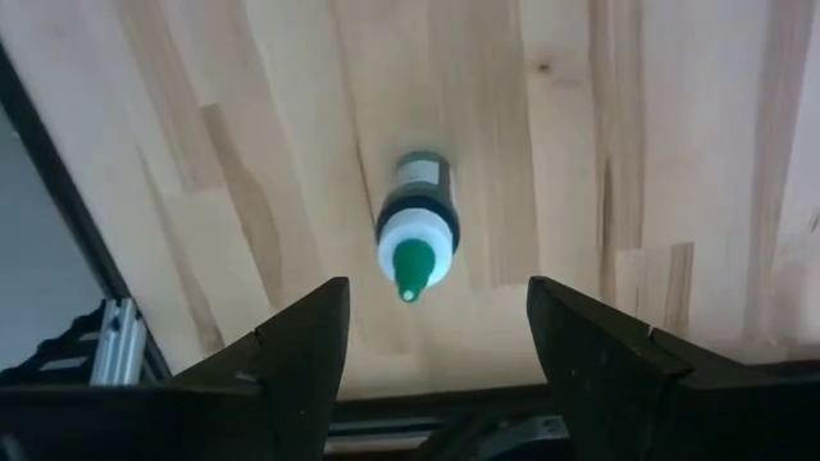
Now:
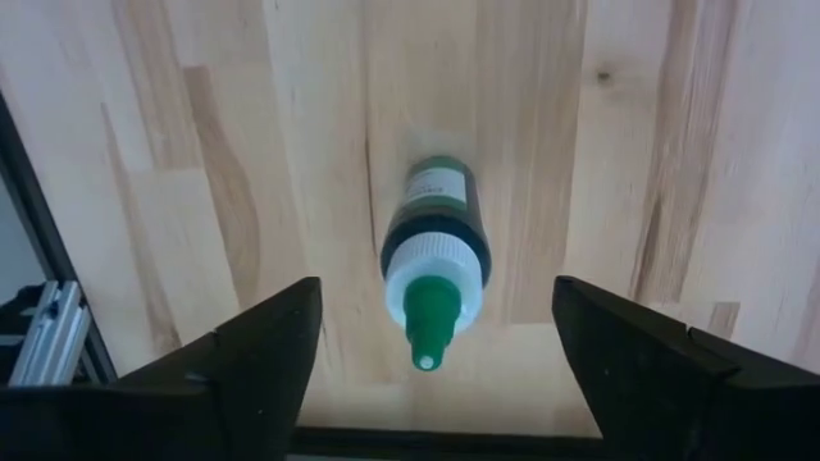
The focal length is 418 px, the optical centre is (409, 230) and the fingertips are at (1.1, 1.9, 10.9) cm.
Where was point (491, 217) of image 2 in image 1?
[469, 196]
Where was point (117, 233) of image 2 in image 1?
[160, 252]
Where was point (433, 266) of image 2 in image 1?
[412, 232]
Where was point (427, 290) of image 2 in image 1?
[408, 248]
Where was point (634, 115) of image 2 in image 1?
[574, 95]
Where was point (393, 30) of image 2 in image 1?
[367, 52]
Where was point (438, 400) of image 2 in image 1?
[448, 362]
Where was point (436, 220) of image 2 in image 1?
[412, 200]
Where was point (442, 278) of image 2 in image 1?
[419, 240]
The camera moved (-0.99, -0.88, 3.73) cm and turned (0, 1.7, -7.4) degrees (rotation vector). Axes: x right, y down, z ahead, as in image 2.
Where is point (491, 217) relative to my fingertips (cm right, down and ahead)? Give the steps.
Same point in image 1: (469, 196)
Lens distortion: small
With the camera's turn undone = (469, 196) rotated by (0, -1.7, 7.4) degrees = (460, 203)
Disparity in x = 460 − 491 = -31 px
Pixels from centre = 460 − 409 = 51 px
Depth = (focal length × move right − pixels from centre × move ahead) ÷ disparity = (418 × (-0.99) − 51 × 3.73) ÷ (-31) = (-413.82 − 190.23) ÷ (-31) = -604.05 ÷ (-31) = 19.5 cm
Right of the camera = (x − centre x) × depth ÷ focal length = (491 − 409) × 19.5 ÷ 418 = 3.8 cm
Down from the camera = (y − centre y) × depth ÷ focal length = (217 − 230) × 19.5 ÷ 418 = -0.6 cm
From the fingertips = (right, down, depth) − fingertips = (3.8, -0.6, 19.5) − (1.1, 1.9, 10.9) = (2.7, -2.5, 8.6) cm
Would the fingertips close on that exact spot? no
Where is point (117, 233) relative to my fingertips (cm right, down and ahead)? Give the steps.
Same point in image 1: (160, 252)
Lens distortion: small
With the camera's turn undone = (160, 252) rotated by (0, -1.7, 7.4) degrees = (142, 219)
Disparity in x = 142 − 117 = 25 px
Pixels from centre = 142 − 409 = -267 px
Depth = (focal length × move right − pixels from centre × move ahead) ÷ disparity = (418 × (-0.99) − (-267) × 3.73) ÷ 25 = (-413.82 − (-995.91)) ÷ 25 = 582.09 ÷ 25 = 23.3 cm
Right of the camera ≈ -16.5 cm
Down from the camera ≈ 0.2 cm
From the fingertips = (right, down, depth) − fingertips = (-16.5, 0.2, 23.3) − (1.1, 1.9, 10.9) = (-17.6, -1.7, 12.4) cm
Would the fingertips close on that exact spot? no
